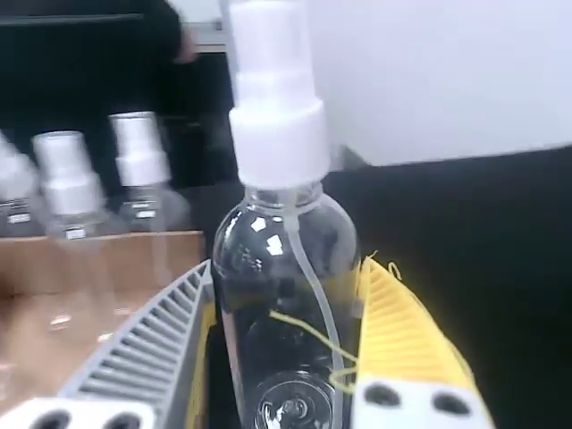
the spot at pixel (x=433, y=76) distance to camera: 93.9 cm
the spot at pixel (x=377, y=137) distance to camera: 119.0 cm
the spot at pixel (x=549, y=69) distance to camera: 70.1 cm
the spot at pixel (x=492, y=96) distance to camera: 81.5 cm
